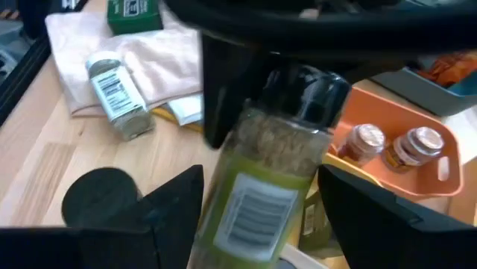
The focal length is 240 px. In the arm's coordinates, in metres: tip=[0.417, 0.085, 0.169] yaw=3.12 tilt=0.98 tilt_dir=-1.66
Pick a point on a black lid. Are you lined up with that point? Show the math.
Black lid: pixel (317, 96)
Going straight down, the gripper lands at: (261, 176)
Gap right in the picture ≈ 0.015 m
Gap up in the picture ≈ 0.013 m
Picture right, in the arm's axes = (cos(yaw), sin(yaw)) = (cos(3.12), sin(3.12)) = (-1.000, 0.022)
Picture up, in the arm's axes = (-sin(yaw), cos(yaw)) = (-0.022, -1.000)
Move = gap right · picture right + gap up · picture up = 0.015 · (-1.000, 0.022) + 0.013 · (-0.022, -1.000) = (-0.015, -0.013) m
New position = tip + move = (0.417, 0.085) + (-0.015, -0.013) = (0.402, 0.072) m
Length of the move = √((-0.015)² + (-0.013)²) = 0.01985 m
Lined up (within 0.02 m)? 0.01985 < 0.02, so yes
